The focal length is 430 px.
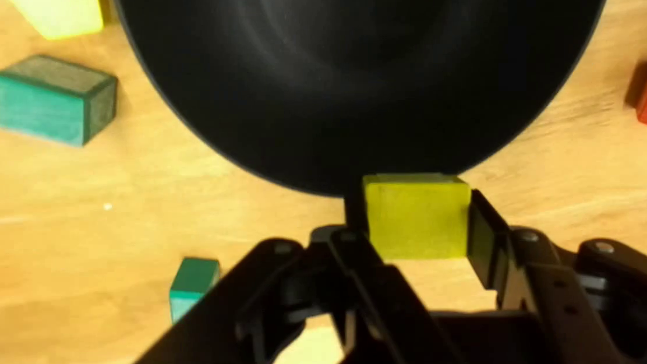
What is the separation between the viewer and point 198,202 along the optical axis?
273mm

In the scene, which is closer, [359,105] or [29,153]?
[359,105]

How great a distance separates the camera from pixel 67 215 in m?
0.281

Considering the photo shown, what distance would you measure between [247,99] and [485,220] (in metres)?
0.118

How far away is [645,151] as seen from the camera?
24.6 cm

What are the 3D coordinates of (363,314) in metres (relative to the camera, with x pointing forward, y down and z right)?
(0.091, 0.028, 0.009)

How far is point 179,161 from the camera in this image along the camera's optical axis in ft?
0.845

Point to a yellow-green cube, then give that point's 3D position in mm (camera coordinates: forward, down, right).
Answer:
(419, 214), at (150, 12, 34)

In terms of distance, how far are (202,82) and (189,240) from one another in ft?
0.460

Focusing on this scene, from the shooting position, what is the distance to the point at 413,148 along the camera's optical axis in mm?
204

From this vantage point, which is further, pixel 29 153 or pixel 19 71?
pixel 29 153

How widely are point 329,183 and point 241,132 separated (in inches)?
1.73

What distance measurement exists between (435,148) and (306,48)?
8.2cm

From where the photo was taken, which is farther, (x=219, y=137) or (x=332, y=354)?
(x=332, y=354)

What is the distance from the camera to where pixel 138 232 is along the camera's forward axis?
0.286m

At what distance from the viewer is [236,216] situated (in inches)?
10.93

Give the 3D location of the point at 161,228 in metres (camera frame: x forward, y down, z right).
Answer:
(0.284, 0.030, -0.106)

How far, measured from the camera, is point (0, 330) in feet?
1.117
